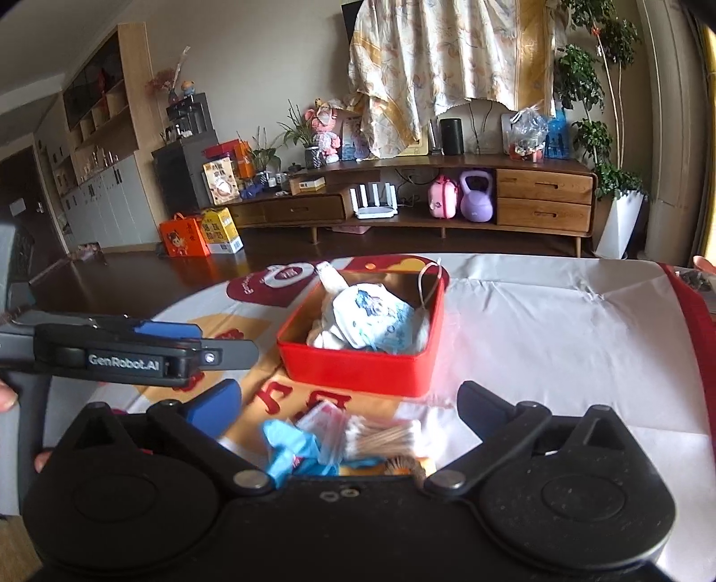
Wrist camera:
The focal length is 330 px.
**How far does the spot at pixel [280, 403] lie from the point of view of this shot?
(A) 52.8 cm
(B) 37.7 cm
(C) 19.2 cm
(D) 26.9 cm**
B

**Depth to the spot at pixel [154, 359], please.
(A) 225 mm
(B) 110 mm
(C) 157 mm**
C

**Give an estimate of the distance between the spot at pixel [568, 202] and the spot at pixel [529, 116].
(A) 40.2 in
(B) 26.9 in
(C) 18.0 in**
C

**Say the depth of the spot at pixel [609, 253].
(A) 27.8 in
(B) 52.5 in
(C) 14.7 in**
B

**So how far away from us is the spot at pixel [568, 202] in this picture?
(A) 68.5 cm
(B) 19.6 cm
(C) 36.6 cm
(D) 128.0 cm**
D

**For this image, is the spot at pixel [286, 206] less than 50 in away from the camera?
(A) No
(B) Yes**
A

